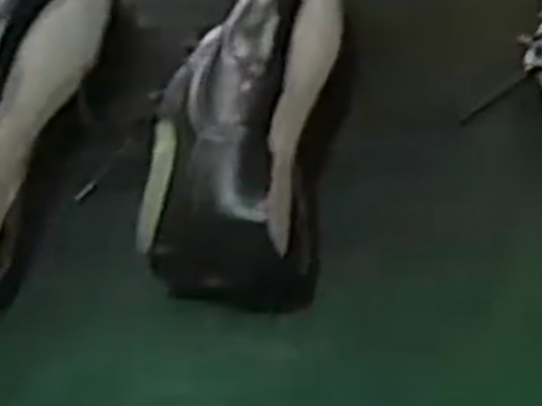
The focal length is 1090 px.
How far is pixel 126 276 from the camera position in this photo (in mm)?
684

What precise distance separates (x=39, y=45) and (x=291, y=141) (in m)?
0.177

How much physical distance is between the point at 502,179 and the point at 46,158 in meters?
0.296

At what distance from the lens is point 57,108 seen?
0.716 m

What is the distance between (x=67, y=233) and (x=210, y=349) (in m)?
0.124

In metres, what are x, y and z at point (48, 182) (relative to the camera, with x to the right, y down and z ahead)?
(-0.143, -0.013, 0.718)

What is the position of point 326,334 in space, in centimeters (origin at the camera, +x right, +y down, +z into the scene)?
(3.3, 7.9, 65.7)

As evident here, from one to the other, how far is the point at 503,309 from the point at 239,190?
0.584ft

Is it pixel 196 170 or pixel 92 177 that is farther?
pixel 92 177

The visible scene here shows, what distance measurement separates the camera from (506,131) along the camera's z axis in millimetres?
706

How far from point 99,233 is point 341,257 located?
0.153 meters

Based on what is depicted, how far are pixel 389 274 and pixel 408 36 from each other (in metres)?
0.194

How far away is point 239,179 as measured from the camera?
0.621 m

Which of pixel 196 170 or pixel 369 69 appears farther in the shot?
pixel 369 69

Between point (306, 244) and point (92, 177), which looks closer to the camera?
point (306, 244)

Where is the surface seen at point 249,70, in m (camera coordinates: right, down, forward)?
(-0.013, -0.079, 0.653)

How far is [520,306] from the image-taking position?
0.650m

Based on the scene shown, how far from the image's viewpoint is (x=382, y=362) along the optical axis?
64.1 cm

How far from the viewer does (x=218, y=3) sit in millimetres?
816

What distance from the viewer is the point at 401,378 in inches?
25.04

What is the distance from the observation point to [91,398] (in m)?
0.646
